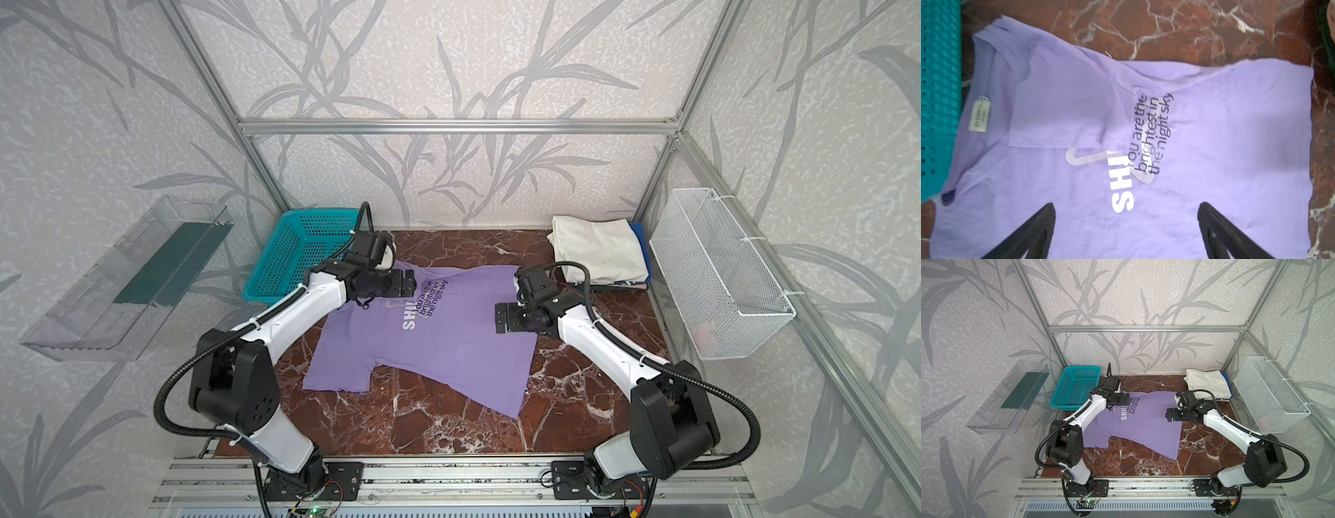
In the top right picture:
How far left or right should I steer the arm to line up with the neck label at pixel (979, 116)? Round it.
20 cm to the left.
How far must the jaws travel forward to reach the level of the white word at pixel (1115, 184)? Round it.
10 cm.
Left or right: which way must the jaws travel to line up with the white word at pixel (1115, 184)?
Left.
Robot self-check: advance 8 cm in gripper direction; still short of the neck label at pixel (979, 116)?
Yes.
